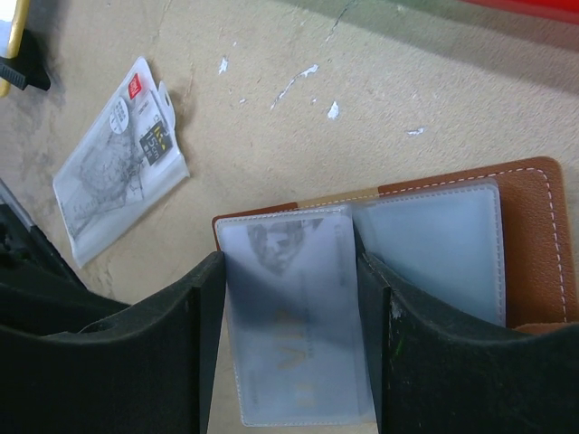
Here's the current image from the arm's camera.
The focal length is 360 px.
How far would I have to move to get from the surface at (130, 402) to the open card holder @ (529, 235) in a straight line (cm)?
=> 12.3 cm
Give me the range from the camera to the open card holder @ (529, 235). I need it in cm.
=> 11.7 cm
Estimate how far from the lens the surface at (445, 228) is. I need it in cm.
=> 12.5 cm
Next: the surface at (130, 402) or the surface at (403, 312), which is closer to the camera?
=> the surface at (130, 402)
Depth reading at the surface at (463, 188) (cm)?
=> 12.2 cm
